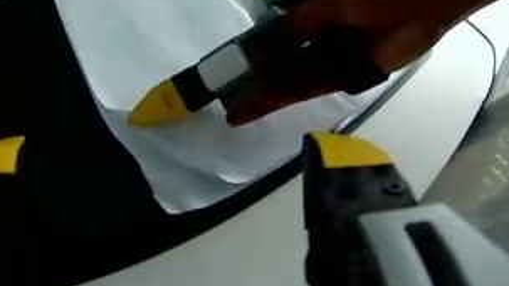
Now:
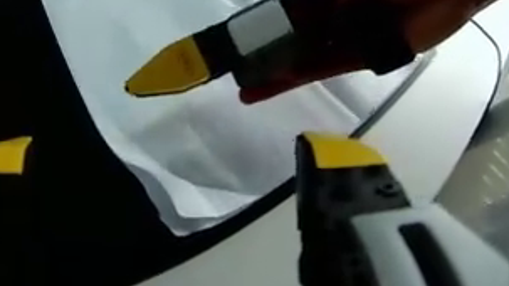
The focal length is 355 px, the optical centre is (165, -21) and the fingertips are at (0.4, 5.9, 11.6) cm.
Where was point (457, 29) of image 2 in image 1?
[432, 46]
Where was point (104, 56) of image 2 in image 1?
[112, 47]
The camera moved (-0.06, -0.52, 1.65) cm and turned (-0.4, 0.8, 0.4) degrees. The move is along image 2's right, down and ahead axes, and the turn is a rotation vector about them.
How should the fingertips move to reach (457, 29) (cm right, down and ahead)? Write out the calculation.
Match in image 1: (432, 46)
Lens distortion: too large to triangulate
Depth by eye ≈ 17.5 cm
Right of the camera ≈ 19.4 cm
Down from the camera ≈ 3.3 cm
From the fingertips = (right, down, depth) − fingertips = (19.4, 3.3, 17.5) − (0.4, 5.9, 11.6) = (19.0, -2.6, 5.9) cm
Between the fingers? no
